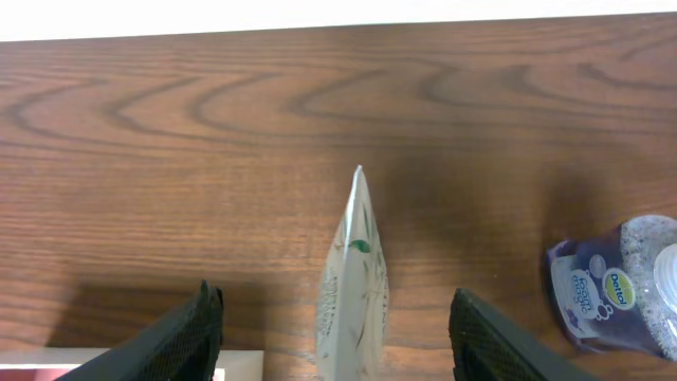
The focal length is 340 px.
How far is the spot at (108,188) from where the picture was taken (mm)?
333 millimetres
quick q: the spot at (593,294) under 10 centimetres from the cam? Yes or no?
no
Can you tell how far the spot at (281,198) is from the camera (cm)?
32.0 centimetres
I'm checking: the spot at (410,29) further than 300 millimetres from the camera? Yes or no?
yes
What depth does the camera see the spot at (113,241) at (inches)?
12.4 inches
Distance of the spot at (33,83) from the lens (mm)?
381 millimetres
